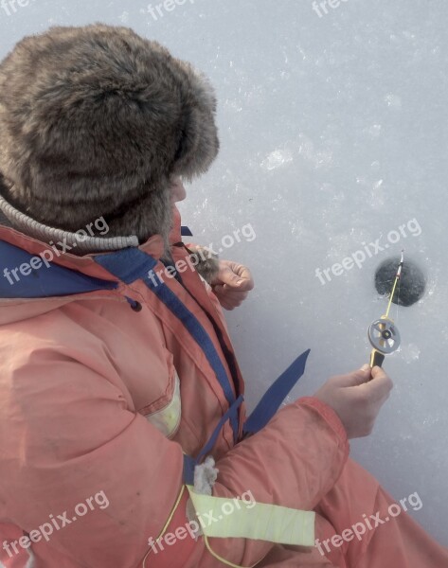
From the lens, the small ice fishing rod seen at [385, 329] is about 59.4 in away.
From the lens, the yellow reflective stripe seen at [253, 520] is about 49.8 in away.
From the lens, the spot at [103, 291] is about 49.2 in away.
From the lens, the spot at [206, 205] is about 73.7 in away.
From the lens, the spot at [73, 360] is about 45.7 in away.
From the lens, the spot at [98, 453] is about 45.0 in away.
